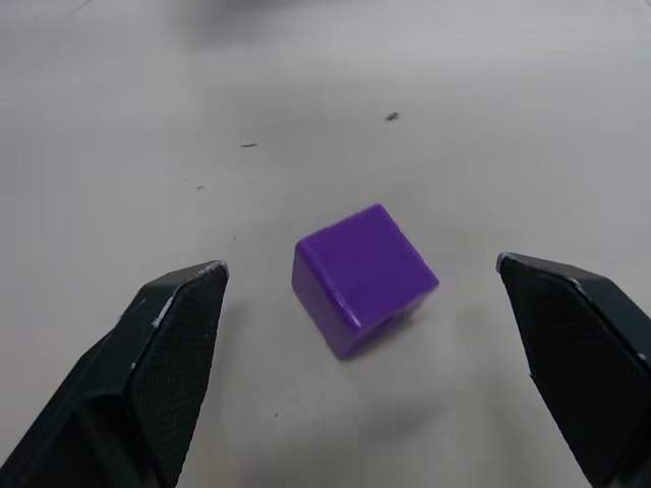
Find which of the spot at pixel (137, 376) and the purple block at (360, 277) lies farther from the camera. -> The purple block at (360, 277) sits farther back.
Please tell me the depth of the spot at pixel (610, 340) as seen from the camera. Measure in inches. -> Depth: 2.5 in.
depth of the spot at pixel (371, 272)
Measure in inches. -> 4.3 in from the camera.
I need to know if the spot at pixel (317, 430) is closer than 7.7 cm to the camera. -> No
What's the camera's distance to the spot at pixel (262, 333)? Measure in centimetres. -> Roughly 12.4 cm from the viewpoint.
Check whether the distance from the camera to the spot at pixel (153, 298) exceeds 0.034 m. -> Yes
